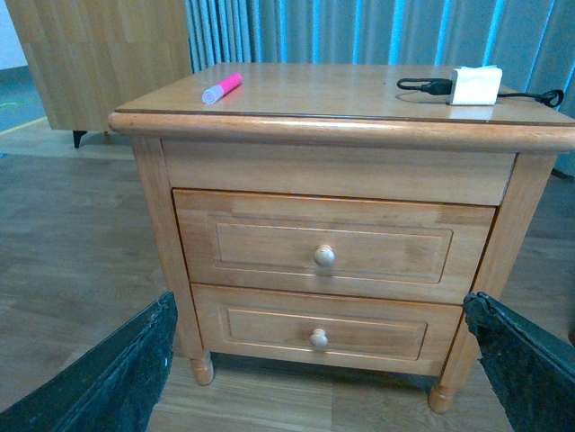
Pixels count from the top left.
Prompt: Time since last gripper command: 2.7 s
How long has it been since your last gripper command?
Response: 2.7 s

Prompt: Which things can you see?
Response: Wooden cabinet, drawers, knobs, pink cylinder, white block-like object, black cord-like parts, floor, blue backdrop, gripper fingers

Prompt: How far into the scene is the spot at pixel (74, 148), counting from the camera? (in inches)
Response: About 69.7in

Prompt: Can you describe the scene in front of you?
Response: A wooden cabinet with closed drawers and round knobs stands on a grey wood-look floor. A small pink cylinder and a white block-like object with black cord-like parts rest on its top. Behind it are a blue curtain-like surface and another wooden piece of furniture, and dark gripper fingers show at the lower edges.

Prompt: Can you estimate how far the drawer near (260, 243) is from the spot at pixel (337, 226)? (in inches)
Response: About 3.9in

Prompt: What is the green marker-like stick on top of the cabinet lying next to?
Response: The stick is pink, not green, and lies alone.

